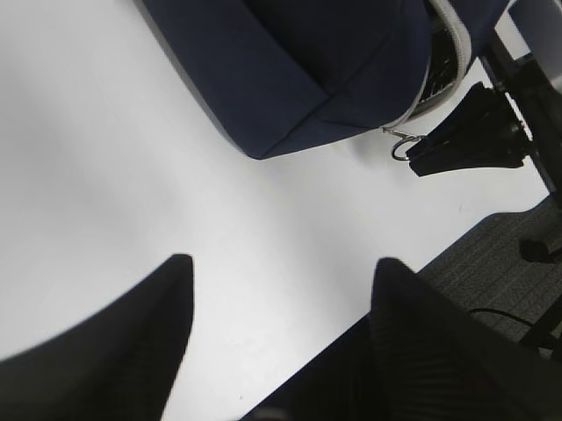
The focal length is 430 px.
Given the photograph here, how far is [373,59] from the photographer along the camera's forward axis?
0.199 meters

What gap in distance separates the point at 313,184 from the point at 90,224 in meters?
0.170

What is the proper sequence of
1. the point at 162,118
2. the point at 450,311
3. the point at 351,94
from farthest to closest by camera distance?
1. the point at 162,118
2. the point at 351,94
3. the point at 450,311

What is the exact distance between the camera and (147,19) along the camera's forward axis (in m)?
0.332

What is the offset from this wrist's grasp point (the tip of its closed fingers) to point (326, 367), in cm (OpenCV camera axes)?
(3.5, 10.6, 24.0)

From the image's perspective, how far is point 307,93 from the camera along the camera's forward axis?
0.784 feet

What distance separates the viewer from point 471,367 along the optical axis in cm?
6.9

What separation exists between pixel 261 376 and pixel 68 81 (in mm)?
260

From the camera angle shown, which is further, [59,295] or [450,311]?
[59,295]

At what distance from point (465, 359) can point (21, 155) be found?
0.316 m

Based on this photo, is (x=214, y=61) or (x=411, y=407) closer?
(x=411, y=407)

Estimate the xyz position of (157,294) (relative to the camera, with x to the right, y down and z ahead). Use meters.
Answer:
(-0.026, 0.021, 0.092)

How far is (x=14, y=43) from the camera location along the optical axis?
0.307 metres

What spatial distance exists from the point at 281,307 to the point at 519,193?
0.250 meters

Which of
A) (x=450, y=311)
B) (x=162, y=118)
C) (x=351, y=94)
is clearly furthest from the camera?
(x=162, y=118)

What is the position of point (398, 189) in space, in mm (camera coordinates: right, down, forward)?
(101, -5, 374)

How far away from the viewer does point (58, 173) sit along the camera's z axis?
30.6 cm

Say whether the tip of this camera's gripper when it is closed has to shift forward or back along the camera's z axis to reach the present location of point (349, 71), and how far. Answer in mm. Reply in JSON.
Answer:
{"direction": "forward", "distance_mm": 91}

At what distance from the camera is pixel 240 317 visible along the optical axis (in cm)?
32.9

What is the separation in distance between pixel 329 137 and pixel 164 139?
0.418ft

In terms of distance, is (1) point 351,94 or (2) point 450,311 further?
(1) point 351,94

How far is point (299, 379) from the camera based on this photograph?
348 millimetres

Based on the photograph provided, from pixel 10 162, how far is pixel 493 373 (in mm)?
323

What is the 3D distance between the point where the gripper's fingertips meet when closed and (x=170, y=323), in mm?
35

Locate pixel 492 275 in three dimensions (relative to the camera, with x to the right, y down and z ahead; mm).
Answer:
(551, 209, 1137)

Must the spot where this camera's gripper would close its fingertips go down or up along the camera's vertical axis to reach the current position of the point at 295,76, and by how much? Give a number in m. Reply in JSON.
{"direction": "up", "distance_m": 0.100}

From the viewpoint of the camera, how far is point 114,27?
0.325 meters
